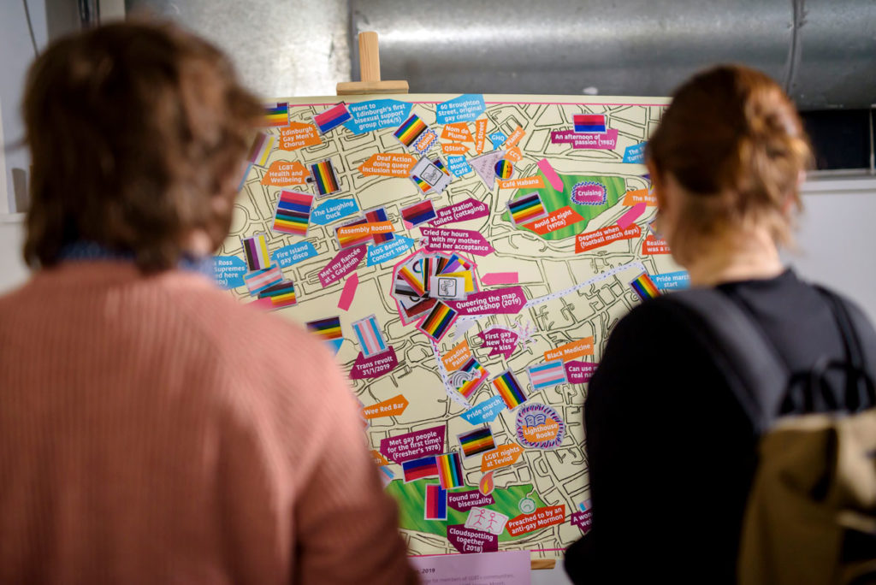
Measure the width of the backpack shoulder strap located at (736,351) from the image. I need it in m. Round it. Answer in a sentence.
A grasp on the backpack shoulder strap located at (736,351) requires a jaw opening of about 0.06 metres.
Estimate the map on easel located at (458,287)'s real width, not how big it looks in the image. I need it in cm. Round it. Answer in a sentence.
Width-wise, the map on easel located at (458,287) comes in at 78 centimetres.
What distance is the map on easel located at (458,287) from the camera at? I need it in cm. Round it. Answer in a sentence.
From the viewpoint of this photo, the map on easel located at (458,287) is 149 centimetres away.
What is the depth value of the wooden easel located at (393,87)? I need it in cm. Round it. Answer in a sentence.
The wooden easel located at (393,87) sits 148 centimetres from the camera.
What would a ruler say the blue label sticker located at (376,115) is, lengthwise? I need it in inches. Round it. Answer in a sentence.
The overall length of the blue label sticker located at (376,115) works out to 5 inches.
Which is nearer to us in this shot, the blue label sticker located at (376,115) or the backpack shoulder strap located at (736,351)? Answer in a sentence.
Of the blue label sticker located at (376,115) and the backpack shoulder strap located at (736,351), nearest the camera position is the backpack shoulder strap.
